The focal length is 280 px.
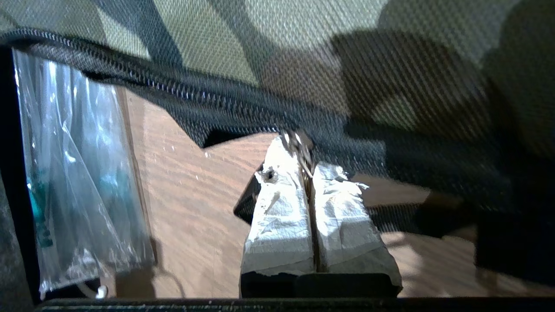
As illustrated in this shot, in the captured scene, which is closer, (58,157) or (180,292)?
(58,157)

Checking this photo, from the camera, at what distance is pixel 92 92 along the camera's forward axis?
34.7cm

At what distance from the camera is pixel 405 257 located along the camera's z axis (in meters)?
0.239

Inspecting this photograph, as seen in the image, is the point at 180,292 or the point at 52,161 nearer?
the point at 52,161

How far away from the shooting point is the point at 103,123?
358 mm

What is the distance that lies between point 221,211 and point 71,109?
23.2cm

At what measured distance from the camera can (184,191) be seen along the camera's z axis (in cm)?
35.5

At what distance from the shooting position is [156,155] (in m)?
0.364

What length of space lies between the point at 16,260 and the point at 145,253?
16.9 centimetres

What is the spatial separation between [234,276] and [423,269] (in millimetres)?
220

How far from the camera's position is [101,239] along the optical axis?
1.254 ft

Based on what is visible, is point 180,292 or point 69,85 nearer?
point 69,85

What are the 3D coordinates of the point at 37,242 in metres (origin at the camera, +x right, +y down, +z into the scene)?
(-0.302, 0.108, 0.347)

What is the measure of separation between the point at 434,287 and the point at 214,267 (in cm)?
25.4

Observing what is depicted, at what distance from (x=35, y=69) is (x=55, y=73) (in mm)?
22

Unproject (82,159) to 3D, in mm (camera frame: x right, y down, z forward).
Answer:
(-255, 4, 362)

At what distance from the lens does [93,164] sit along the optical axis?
0.368 metres

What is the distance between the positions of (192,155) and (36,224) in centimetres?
21.4

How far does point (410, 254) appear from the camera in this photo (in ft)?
0.776

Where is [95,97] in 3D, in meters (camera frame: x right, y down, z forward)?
(-0.229, -0.075, 0.349)

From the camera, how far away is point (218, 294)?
0.377 m
